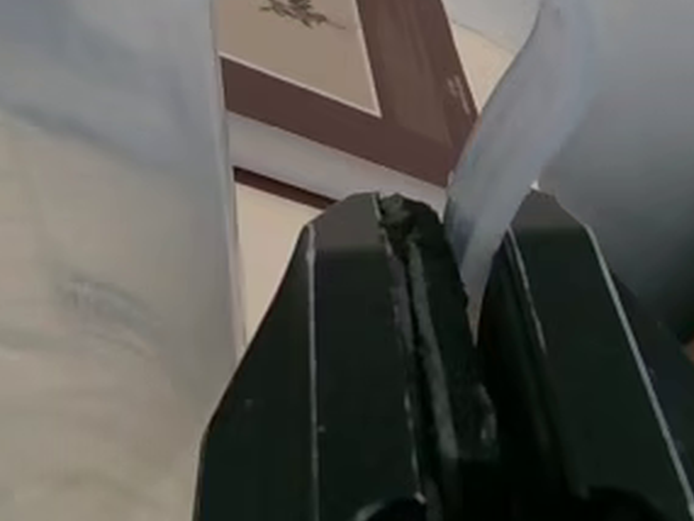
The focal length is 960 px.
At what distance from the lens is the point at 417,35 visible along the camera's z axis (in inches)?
19.22

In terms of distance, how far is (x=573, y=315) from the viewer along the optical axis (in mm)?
66

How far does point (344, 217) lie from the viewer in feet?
0.251

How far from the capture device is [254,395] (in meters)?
0.063

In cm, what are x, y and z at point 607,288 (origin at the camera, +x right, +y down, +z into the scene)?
(1.8, 0.2, 6.8)

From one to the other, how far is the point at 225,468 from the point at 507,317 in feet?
0.072

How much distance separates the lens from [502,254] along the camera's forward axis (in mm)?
71

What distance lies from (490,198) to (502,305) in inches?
0.40

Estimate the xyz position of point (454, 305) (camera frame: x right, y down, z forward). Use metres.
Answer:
(0.008, 0.003, 0.070)

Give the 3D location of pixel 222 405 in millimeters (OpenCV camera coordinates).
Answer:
(-8, 9, 63)

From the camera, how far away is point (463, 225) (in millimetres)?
74

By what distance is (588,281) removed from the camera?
0.225 ft

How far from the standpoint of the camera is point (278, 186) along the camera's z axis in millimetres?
402

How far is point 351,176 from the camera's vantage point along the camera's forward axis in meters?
0.403
